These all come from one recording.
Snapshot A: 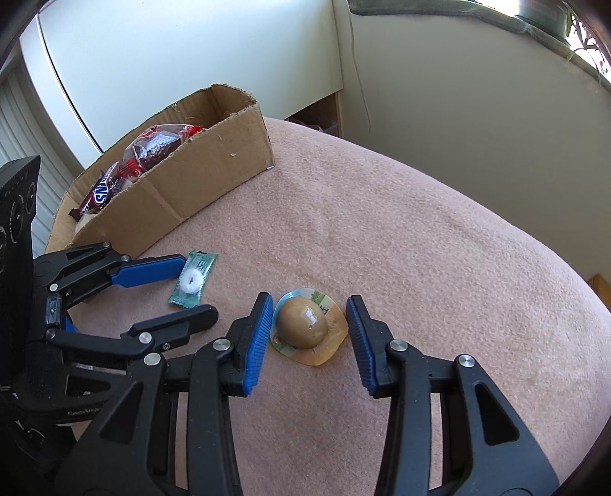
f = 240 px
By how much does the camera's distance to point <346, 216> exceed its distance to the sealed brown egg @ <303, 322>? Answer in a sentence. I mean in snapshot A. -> The front-to-back separation from the sealed brown egg @ <303, 322> back to point <346, 216> is 49 mm.
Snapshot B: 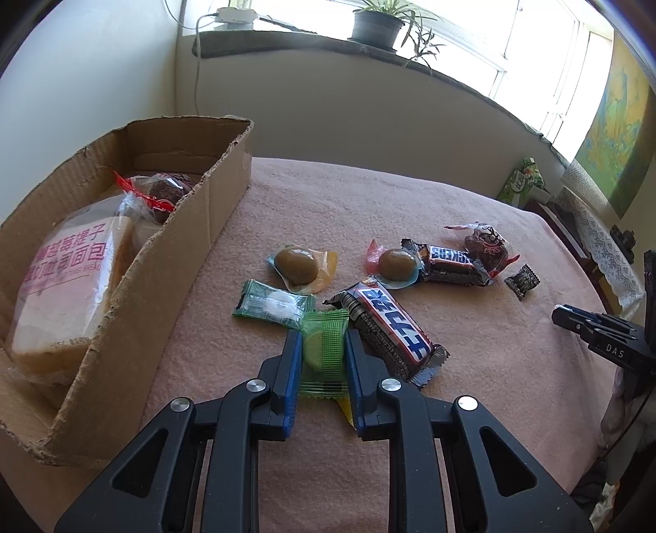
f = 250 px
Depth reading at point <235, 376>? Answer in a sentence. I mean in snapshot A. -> The picture puts point <235, 376> at a depth of 67 mm.
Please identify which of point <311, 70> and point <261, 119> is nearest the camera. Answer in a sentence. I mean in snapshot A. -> Of point <261, 119> and point <311, 70>, the one nearer the lens is point <261, 119>.
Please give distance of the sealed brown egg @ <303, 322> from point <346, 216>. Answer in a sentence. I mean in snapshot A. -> In the real scene, the sealed brown egg @ <303, 322> and point <346, 216> are separated by 82 mm, point to point.
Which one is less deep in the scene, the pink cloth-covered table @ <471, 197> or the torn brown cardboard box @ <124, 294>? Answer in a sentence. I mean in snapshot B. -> The nearer to the camera, of the pink cloth-covered table @ <471, 197> and the torn brown cardboard box @ <124, 294>, is the torn brown cardboard box.
